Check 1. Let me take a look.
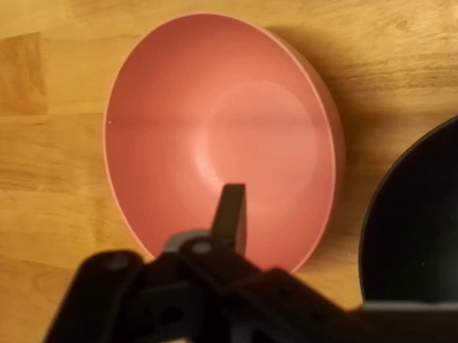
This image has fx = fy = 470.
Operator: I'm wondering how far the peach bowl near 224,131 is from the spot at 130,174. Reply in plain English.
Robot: I'd say 74 millimetres.
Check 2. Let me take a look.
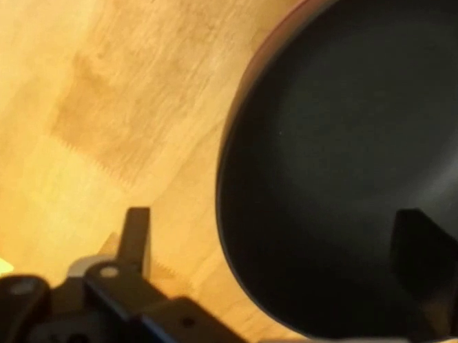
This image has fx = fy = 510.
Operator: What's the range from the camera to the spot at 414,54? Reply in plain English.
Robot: 244 millimetres from the camera.
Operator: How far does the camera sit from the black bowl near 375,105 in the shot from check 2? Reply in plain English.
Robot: Close to 260 millimetres.
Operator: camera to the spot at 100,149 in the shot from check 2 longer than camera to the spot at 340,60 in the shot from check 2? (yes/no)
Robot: yes
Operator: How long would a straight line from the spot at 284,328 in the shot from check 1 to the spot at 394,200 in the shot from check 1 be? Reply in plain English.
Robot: The distance is about 180 millimetres.
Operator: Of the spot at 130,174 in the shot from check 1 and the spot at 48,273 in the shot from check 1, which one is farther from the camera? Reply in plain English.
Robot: I think the spot at 48,273 in the shot from check 1.
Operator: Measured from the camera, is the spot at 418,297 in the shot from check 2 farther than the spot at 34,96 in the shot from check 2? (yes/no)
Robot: no
